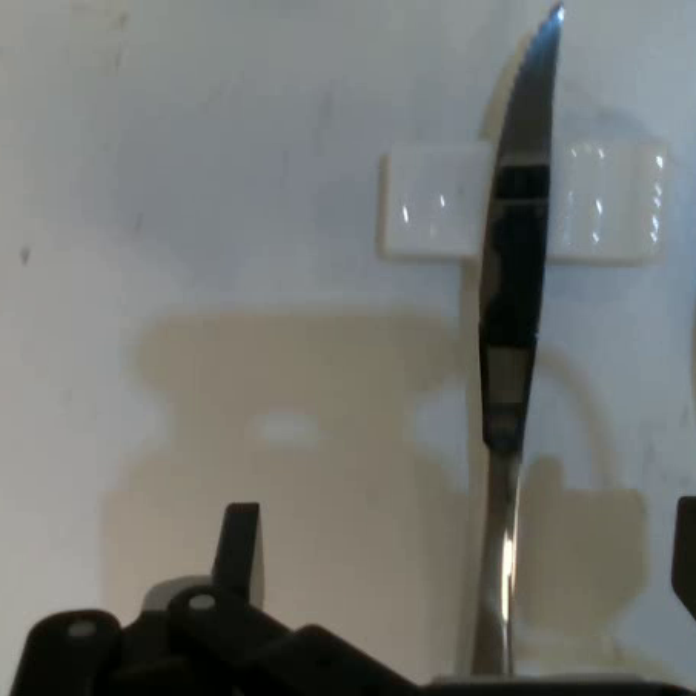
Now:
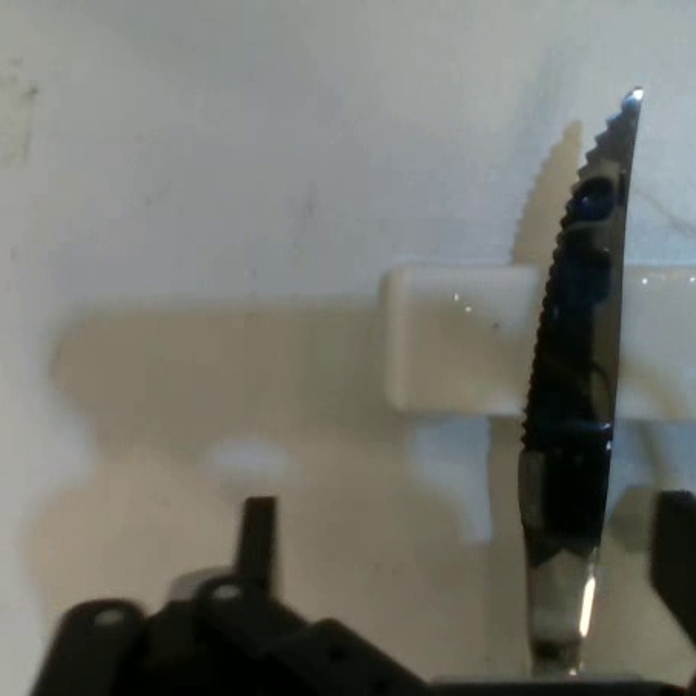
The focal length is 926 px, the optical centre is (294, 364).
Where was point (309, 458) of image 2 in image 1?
[324, 297]
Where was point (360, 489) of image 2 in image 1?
[361, 320]
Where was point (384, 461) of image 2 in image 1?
[380, 299]
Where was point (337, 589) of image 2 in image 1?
[342, 395]
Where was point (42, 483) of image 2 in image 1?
[125, 315]
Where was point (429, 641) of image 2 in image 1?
[410, 434]
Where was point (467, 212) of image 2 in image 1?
[446, 108]
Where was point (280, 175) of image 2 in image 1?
[306, 81]
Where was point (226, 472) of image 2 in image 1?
[262, 308]
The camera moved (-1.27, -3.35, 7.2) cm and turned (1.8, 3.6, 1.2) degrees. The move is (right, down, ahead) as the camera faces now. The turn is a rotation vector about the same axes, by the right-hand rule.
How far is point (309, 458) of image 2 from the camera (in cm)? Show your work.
Same point in image 1: (324, 297)
Lens distortion: small
With the camera's turn undone = (324, 297) rotated by (-1.8, -3.6, -1.2) degrees = (265, 326)
Disparity in y = 326 - 458 = -132 px
Pixels from centre = 326 - 364 = -38 px
Depth = (focal length * move down - pixels from centre * move ahead) / disparity = (926 * (-3.35) - (-38) * 7.2) / (-132) = (-3102.1 - (-273.6)) / (-132) = -2828.5 / (-132) = 21.4 cm
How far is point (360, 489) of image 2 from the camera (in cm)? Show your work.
Same point in image 1: (361, 320)
Lens distortion: small
With the camera's turn undone = (361, 320) rotated by (-1.8, -3.6, -1.2) degrees = (302, 348)
Disparity in y = 348 - 489 = -141 px
Pixels from centre = 348 - 364 = -16 px
Depth = (focal length * move down - pixels from centre * move ahead) / disparity = (926 * (-3.35) - (-16) * 7.2) / (-141) = (-3102.1 - (-115.2)) / (-141) = -2986.9 / (-141) = 21.2 cm
